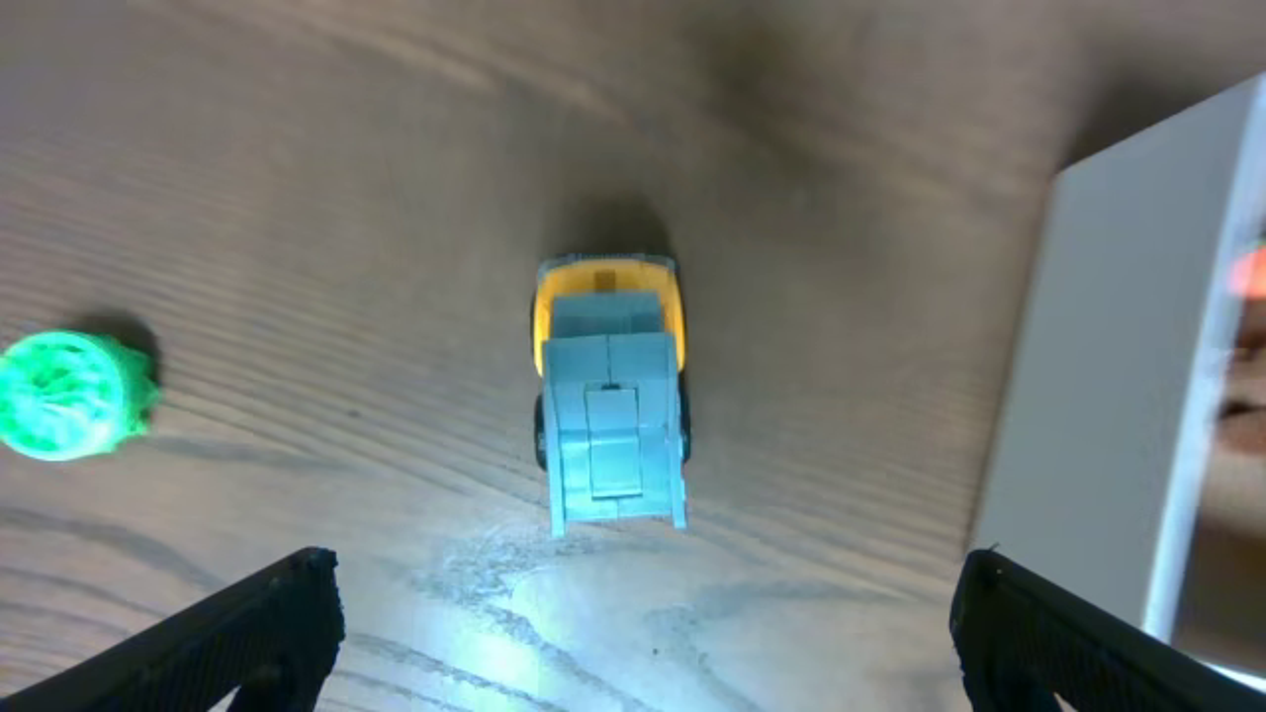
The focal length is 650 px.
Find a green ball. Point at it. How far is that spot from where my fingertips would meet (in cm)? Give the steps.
Where the fingertips would meet: pixel (631, 584), depth ≈ 9.5 cm
Green ball: pixel (72, 392), depth ≈ 25.3 cm
Forward = object depth - fingertip depth = 25.3 - 9.5 = 15.8 cm
Right of the fingertips ≈ -22.5 cm
Down from the fingertips ≈ -2.0 cm
Distance = √(forward² + right² + down²) = √(15.8² + (-22.5)² + (-2.0)²) = 27.6 cm
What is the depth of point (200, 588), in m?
0.277
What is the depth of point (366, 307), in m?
0.285
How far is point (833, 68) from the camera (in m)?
0.296
